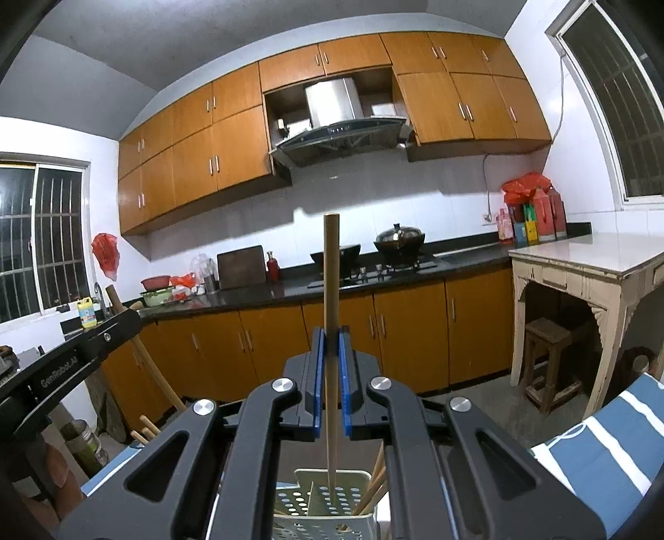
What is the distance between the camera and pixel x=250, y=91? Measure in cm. Depth: 144 centimetres.
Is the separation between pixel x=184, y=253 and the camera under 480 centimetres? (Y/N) Y.
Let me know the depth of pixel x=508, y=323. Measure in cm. It's roughly 119 centimetres from the lens.
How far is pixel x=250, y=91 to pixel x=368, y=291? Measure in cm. 159 centimetres or so.
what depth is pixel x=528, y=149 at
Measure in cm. Estimated at 140 centimetres.
